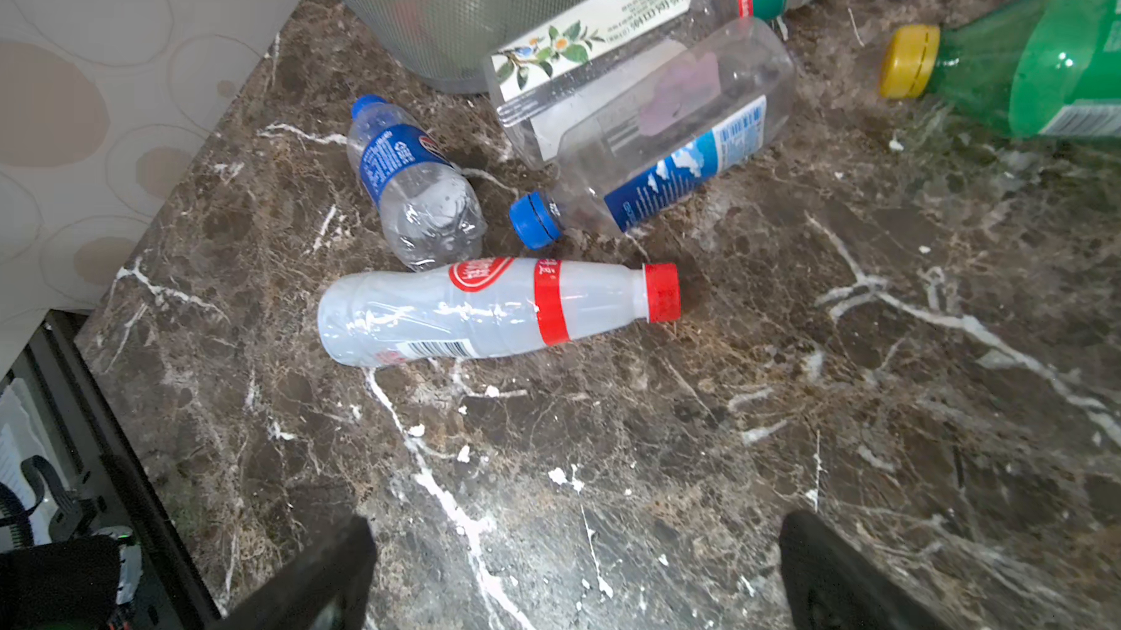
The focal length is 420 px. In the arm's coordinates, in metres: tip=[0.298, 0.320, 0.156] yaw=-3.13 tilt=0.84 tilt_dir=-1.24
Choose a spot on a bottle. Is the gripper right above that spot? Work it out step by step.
Bottle: pixel (1064, 65)
Going straight down, the gripper lands at: (661, 481)
Error right in the image ≈ 0.178 m
Error up in the image ≈ 0.152 m
Image right, in the arm's axes = (cos(yaw), sin(yaw)) = (cos(-3.13), sin(-3.13)) = (-1.000, -0.012)
Image up, in the arm's axes = (-sin(yaw), cos(yaw)) = (0.012, -1.000)
Move = error right × image right + error up × image up = 0.178 × (-1.000, -0.012) + 0.152 × (0.012, -1.000) = (-0.176, -0.154) m
Goal = tip + move = (0.298, 0.320) + (-0.176, -0.154) = (0.122, 0.166) m
Length of the move = √((-0.176)² + (-0.154)²) = 0.234 m
Lined up (within 0.02 m)? 0.234 ≥ 0.02, so no
